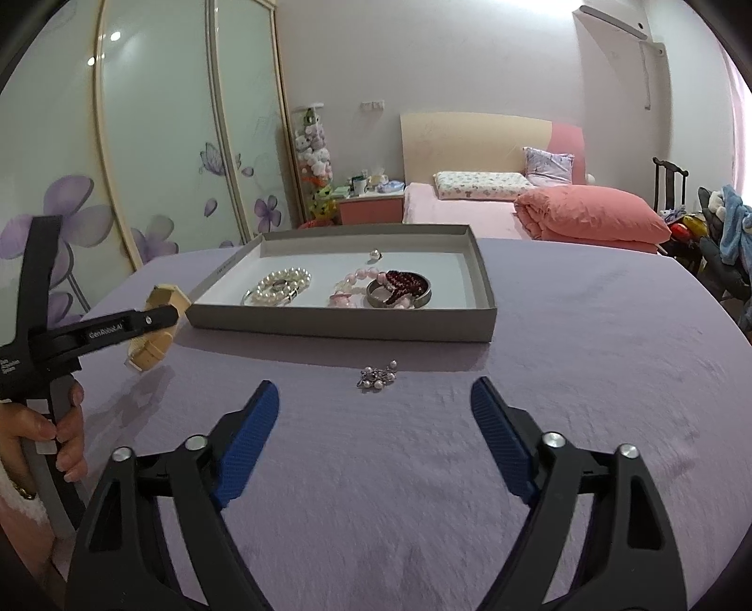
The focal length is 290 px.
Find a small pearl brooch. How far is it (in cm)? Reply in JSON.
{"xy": [379, 375], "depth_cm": 21.4}
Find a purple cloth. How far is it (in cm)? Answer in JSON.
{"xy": [588, 376], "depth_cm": 18.2}
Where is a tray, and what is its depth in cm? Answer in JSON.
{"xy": [348, 325], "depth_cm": 24.3}
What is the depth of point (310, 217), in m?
2.20
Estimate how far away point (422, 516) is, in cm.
12.4
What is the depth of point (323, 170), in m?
1.96
